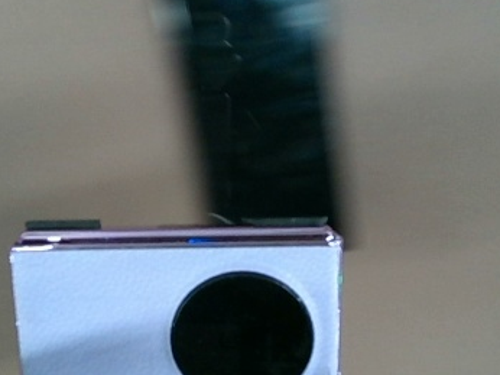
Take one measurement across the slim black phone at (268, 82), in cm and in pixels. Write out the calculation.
Physical size ≈ 7.1 cm
Opposite edges: (182, 87), (327, 80)
Size in the image = √((327 − 182)² + (87 − 80)²) = 145 px
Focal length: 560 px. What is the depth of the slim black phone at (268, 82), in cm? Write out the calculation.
Distance from the camera = focal length × physical size ÷ size in the image = 560 × 7.1 ÷ 145 = 27.4 cm
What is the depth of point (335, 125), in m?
0.283
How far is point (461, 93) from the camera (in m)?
0.287
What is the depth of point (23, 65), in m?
0.254
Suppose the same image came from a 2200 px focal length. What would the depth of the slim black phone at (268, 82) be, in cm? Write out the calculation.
Distance from the camera = focal length × physical size ÷ size in the image = 2200 × 7.1 ÷ 145 = 107.7 cm
